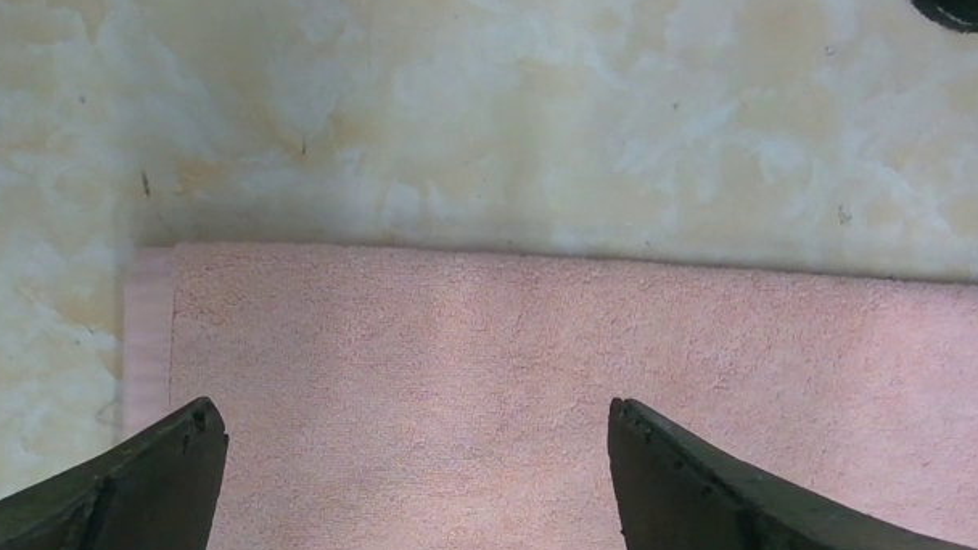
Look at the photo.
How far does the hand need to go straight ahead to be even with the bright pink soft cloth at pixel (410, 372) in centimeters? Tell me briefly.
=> Approx. 7.5 cm.
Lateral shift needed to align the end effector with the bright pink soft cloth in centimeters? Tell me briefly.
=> 0.2 cm left, roughly.
